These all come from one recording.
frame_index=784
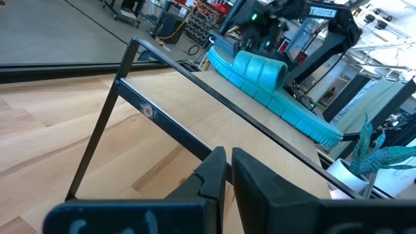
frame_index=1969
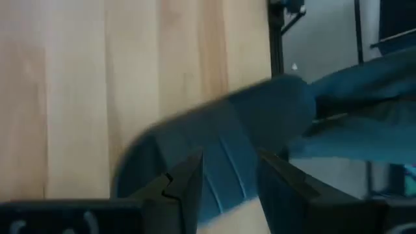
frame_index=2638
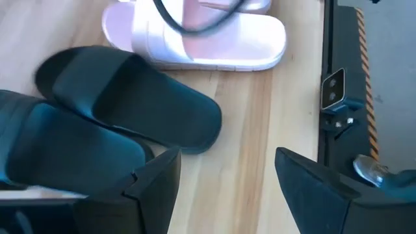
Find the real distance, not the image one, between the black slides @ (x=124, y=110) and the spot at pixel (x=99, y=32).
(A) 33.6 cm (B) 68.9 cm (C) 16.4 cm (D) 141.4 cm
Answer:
C
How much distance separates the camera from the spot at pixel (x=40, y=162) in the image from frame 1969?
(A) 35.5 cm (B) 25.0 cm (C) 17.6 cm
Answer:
C
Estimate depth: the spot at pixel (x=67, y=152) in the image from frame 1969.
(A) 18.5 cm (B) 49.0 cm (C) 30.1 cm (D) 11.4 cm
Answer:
A
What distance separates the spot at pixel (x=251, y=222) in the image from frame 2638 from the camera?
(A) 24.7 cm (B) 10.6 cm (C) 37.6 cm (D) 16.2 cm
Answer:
A
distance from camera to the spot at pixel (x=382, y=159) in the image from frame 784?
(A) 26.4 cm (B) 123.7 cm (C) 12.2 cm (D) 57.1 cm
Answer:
D
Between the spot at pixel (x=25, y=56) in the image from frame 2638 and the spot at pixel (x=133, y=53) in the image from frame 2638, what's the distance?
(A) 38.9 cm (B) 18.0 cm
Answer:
B
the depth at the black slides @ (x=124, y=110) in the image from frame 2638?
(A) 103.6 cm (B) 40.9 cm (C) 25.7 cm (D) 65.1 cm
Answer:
C
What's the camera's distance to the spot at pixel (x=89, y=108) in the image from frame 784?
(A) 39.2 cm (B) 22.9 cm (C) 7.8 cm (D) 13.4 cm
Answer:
A
